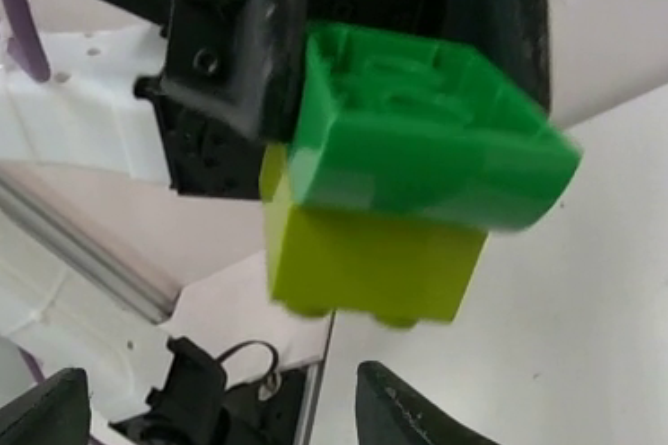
If you spun the picture half a turn, which of the yellow-green lego located at x=401, y=271 or the green brick located at x=413, y=130 would sit lower in the frame?
the green brick
To drag a selection box from the center of the green brick located at x=413, y=130 to the center of the yellow-green lego located at x=401, y=271 in top-origin pixel coordinates, would the y displacement be negative or positive?
positive
